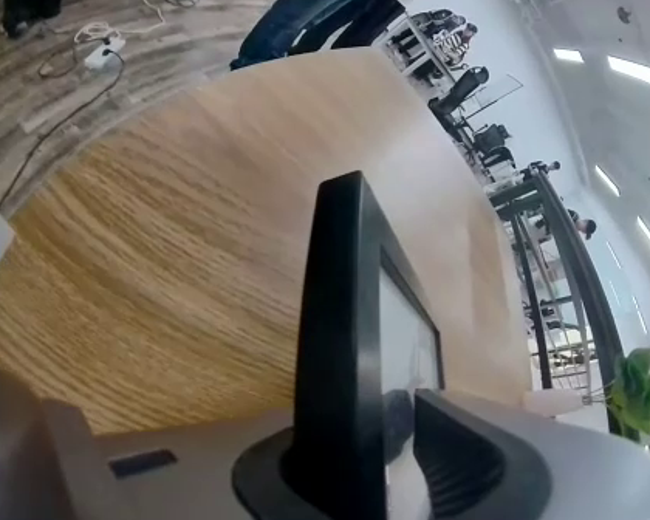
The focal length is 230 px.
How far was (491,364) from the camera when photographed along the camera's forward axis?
31.2cm

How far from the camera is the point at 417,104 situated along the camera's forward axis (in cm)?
51.9

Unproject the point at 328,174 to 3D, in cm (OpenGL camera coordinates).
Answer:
(0.1, 8.1, -21.9)

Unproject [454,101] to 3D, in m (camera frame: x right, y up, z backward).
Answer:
(1.309, 1.822, -2.060)

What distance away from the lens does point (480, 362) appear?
0.950 ft

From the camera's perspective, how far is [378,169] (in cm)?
28.0

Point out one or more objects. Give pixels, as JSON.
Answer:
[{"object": "bench", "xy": [158, 273]}]

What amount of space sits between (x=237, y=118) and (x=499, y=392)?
525mm

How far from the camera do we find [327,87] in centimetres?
26.9

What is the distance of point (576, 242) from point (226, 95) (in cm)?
107.0

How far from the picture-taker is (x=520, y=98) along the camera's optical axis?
11.419 ft

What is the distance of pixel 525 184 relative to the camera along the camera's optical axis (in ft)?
2.969

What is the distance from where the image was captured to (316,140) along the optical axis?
8.81 inches
